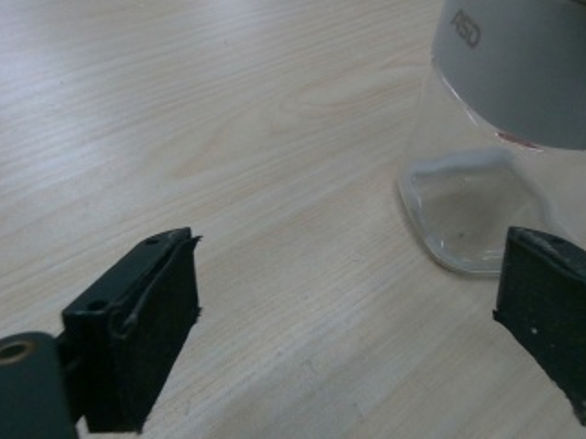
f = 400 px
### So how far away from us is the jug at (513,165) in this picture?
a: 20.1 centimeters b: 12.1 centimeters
a

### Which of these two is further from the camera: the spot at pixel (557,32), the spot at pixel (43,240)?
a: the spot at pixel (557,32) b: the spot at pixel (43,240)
b

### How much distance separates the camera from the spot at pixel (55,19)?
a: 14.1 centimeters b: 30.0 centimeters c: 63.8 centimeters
b

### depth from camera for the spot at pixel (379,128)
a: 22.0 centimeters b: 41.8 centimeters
a

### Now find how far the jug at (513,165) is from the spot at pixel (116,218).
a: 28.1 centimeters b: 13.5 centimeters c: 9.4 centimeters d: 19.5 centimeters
d

